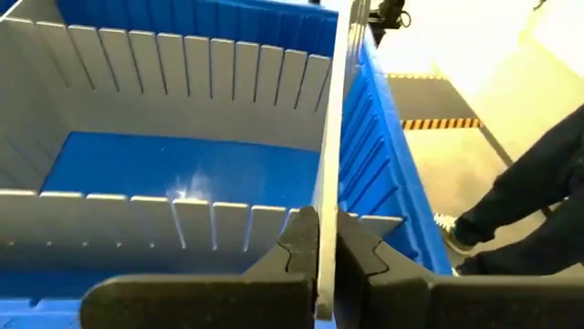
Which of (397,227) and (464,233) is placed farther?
(464,233)

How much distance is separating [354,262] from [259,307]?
0.036 metres

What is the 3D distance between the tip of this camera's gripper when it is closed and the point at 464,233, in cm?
148.6

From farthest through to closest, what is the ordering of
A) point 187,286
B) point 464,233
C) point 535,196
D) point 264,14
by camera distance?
1. point 464,233
2. point 535,196
3. point 264,14
4. point 187,286

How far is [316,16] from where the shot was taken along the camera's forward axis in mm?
367

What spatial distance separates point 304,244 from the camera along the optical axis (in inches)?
2.83

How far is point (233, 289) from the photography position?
0.112ft

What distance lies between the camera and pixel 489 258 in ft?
3.467

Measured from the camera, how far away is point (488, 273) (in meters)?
1.063

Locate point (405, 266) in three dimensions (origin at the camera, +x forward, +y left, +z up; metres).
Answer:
(0.061, -0.023, -0.021)

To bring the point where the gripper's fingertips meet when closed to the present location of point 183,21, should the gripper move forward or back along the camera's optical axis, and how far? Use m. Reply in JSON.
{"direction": "forward", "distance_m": 0.262}

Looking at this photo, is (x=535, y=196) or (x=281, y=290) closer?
(x=281, y=290)

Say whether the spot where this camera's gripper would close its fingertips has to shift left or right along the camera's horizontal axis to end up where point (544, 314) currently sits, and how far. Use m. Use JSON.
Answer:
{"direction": "right", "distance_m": 0.021}

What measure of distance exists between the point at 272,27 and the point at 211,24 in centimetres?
7.8

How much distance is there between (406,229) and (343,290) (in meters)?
0.162

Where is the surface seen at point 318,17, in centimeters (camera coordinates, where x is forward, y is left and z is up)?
(36.7, -3.0, 18.6)

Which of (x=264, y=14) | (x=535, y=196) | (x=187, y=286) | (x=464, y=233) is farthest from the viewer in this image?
(x=464, y=233)

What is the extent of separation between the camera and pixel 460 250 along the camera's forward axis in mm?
1394

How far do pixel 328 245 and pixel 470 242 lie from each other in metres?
1.538

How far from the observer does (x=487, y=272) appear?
1067mm

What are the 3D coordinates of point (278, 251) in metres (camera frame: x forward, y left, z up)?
(0.069, 0.003, -0.020)

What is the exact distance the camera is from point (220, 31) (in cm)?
37.9

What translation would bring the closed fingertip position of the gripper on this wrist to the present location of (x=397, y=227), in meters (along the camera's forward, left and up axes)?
(0.119, -0.070, -0.027)

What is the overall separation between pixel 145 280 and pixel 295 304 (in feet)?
0.058

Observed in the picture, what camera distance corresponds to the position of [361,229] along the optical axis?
0.265 feet
